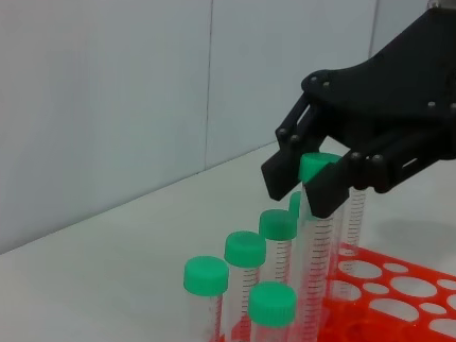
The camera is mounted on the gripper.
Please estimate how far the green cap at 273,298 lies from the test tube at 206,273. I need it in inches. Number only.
1.4

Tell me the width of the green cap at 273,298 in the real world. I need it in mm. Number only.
20

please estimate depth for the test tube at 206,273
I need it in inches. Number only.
11.6

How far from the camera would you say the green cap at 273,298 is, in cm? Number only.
27.9

